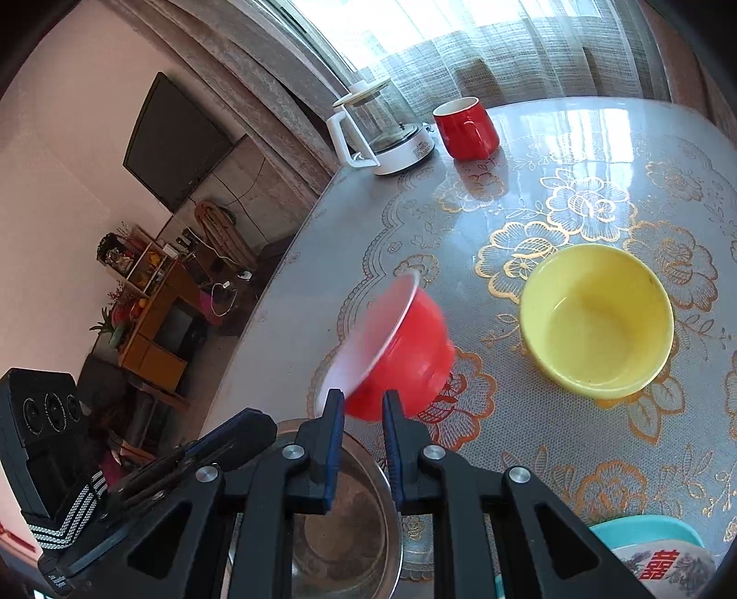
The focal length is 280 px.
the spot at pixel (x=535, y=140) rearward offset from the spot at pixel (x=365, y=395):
15.7 cm
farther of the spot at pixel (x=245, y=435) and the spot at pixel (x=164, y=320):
The spot at pixel (x=164, y=320)
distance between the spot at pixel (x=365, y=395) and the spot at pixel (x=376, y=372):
1.5 cm
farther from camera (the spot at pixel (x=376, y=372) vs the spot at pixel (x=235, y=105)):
The spot at pixel (x=235, y=105)
